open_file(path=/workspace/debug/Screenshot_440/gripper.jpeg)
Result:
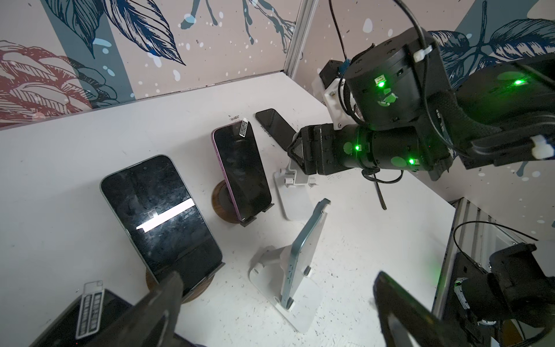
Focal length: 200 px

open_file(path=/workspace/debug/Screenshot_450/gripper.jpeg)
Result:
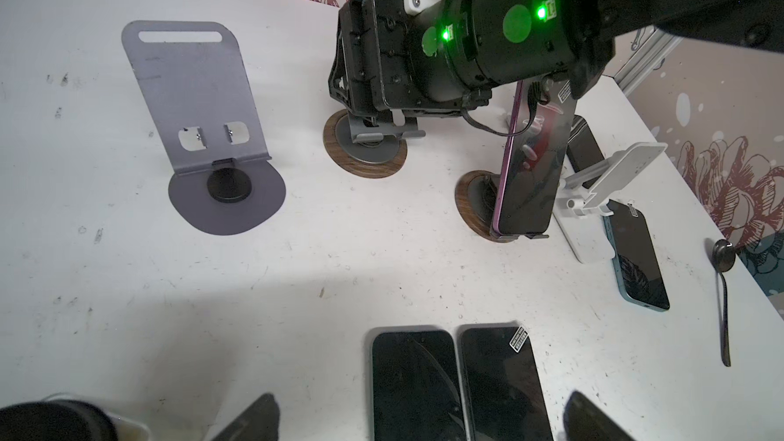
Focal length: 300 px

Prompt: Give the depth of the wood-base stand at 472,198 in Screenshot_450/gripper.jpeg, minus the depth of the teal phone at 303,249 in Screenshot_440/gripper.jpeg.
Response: 6.3 inches

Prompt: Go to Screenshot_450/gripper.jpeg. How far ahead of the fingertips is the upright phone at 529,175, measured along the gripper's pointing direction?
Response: ~8.7 inches

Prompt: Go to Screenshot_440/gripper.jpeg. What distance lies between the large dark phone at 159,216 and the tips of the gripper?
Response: ~7.0 inches

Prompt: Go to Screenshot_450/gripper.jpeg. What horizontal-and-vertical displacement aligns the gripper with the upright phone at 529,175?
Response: 4.4 inches to the right / 0.3 inches up

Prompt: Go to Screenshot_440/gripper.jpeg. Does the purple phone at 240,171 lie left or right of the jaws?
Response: left

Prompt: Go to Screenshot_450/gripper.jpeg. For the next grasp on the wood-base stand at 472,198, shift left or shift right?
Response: right

